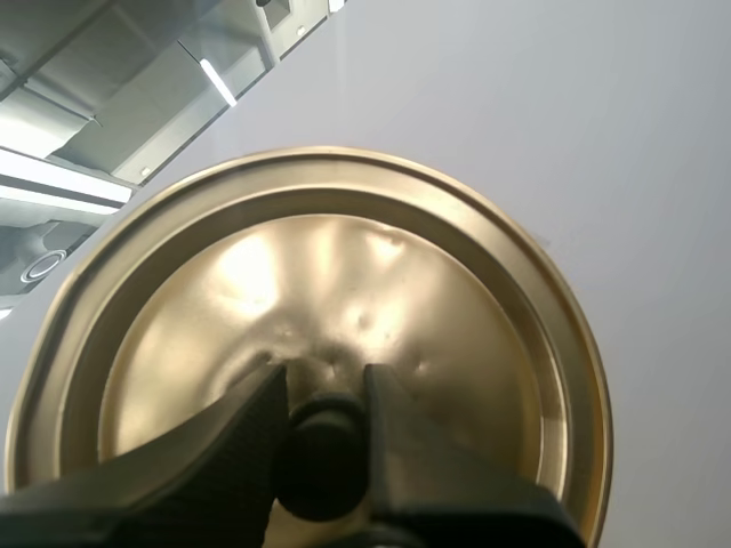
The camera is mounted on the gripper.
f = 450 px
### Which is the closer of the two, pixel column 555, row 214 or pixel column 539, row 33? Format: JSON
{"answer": "pixel column 555, row 214"}

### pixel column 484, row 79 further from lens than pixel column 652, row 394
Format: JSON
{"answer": true}

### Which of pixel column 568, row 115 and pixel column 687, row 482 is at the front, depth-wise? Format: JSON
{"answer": "pixel column 687, row 482"}

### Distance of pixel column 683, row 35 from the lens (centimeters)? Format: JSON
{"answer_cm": 38.3}

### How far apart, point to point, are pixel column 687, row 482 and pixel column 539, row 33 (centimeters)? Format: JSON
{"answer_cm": 36.7}

